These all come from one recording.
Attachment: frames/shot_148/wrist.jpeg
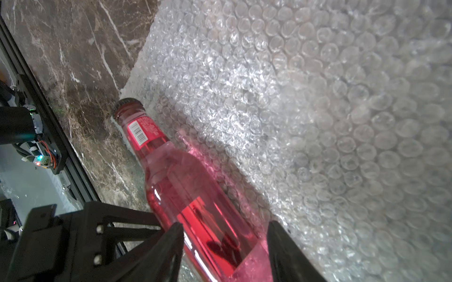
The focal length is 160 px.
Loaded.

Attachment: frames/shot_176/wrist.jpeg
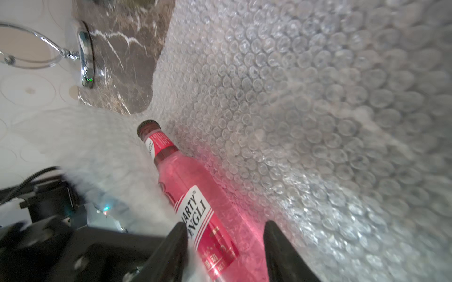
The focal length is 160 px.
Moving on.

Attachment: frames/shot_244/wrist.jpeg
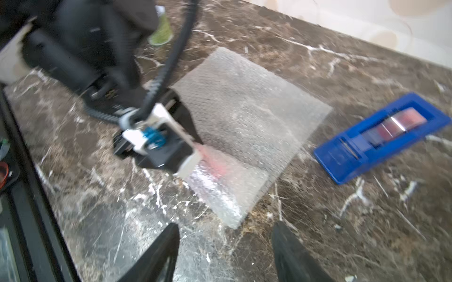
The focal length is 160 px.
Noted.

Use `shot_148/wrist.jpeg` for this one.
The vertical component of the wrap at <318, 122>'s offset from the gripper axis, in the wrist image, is 0.049 m up.
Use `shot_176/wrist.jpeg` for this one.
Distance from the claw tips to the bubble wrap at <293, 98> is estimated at 0.097 m.
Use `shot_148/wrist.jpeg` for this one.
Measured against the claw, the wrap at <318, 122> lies right.
